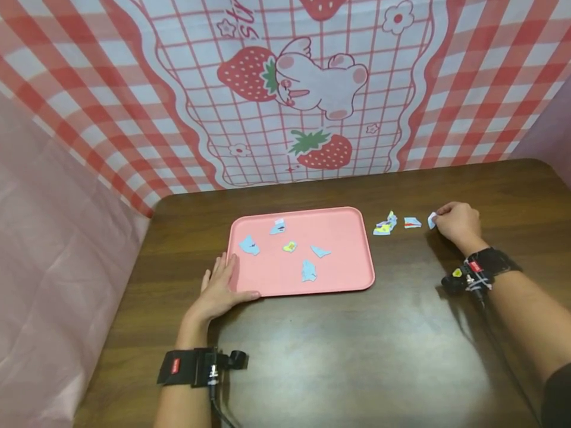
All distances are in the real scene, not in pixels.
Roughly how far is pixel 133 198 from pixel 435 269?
0.698 metres

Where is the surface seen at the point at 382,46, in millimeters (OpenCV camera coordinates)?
(151, -290, 441)

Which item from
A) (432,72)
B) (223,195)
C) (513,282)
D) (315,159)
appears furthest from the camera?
(223,195)

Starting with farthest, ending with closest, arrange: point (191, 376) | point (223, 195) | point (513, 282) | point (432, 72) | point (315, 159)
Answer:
point (223, 195) > point (315, 159) > point (432, 72) > point (191, 376) > point (513, 282)

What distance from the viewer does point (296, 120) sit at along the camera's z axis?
0.572m

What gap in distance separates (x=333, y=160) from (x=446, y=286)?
381mm

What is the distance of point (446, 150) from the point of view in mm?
668

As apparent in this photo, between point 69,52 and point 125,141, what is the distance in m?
0.194

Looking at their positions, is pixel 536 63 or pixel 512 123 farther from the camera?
pixel 512 123

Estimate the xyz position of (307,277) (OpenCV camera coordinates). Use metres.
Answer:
(0.046, 0.143, 0.586)

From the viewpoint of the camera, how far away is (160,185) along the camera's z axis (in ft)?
2.521

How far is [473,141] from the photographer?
2.097 ft

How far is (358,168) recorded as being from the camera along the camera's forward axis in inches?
28.22

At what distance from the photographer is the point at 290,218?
678 millimetres

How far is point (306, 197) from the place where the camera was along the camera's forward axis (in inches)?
29.27

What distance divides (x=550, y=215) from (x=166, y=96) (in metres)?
0.794

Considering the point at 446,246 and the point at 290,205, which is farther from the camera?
the point at 290,205

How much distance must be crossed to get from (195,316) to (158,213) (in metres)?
0.384

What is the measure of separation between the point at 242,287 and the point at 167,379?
0.695 ft

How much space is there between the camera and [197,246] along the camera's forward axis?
2.275ft

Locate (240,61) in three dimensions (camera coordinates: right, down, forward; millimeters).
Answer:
(-72, -274, 473)

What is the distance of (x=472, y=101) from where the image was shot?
0.556 meters

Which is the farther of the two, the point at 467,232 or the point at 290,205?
the point at 290,205
